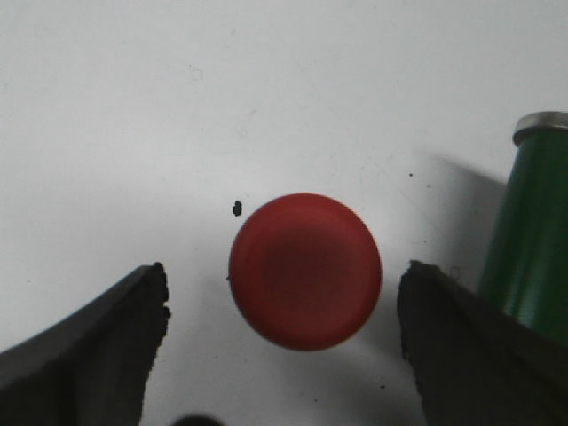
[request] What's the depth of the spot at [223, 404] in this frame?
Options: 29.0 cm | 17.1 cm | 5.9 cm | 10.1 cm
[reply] 17.1 cm
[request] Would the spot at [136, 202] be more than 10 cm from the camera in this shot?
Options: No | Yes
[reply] Yes
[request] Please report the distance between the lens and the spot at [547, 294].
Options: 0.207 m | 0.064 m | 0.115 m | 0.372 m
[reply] 0.115 m
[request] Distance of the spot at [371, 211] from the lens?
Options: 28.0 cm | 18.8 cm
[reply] 18.8 cm
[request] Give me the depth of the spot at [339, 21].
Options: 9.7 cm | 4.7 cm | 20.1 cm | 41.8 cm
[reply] 20.1 cm
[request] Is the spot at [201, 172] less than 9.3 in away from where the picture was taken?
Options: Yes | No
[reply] Yes
